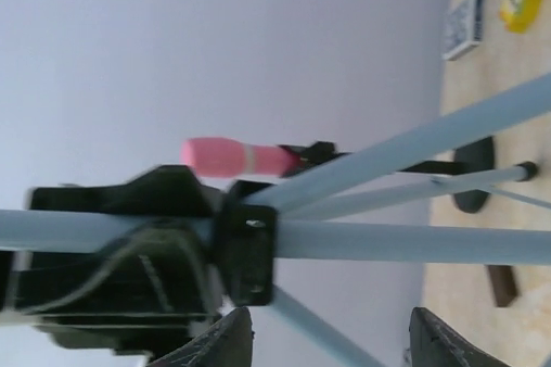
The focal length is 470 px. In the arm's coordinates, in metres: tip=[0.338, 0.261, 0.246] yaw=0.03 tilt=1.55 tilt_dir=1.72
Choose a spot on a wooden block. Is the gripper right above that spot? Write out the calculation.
Wooden block: at (504, 290)
Where the gripper would land: right of the image
Offset right in the image ≈ -0.266 m
Offset up in the image ≈ 0.168 m
Image right, in the arm's axes = (cos(yaw), sin(yaw)) = (cos(0.03), sin(0.03)) = (1.000, 0.030)
Image up, in the arm's axes = (-sin(yaw), cos(yaw)) = (-0.030, 1.000)
Move = offset right * image right + offset up * image up = -0.266 * (1.000, 0.030) + 0.168 * (-0.030, 1.000) = (-0.271, 0.160) m
New position = tip + move = (0.338, 0.261) + (-0.271, 0.160) = (0.067, 0.421) m
Length of the move = sqrt((-0.271)^2 + 0.160^2) = 0.315 m
Lined up (within 0.02 m)? 0.315 >= 0.02, so no
